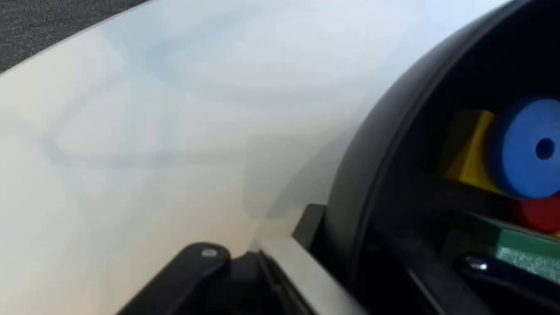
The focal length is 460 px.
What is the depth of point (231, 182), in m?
0.196
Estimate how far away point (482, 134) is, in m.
0.174
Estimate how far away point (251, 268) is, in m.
0.117
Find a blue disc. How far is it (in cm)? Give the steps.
Location: (532, 165)
Opposite edges: (533, 98), (533, 198)
Size in pixels = 198 - 98 = 100 px
True size ≈ 3.7 cm
Distance from the camera = focal length · true size / size in pixels = 460 · 3.7 / 100 = 17.0 cm
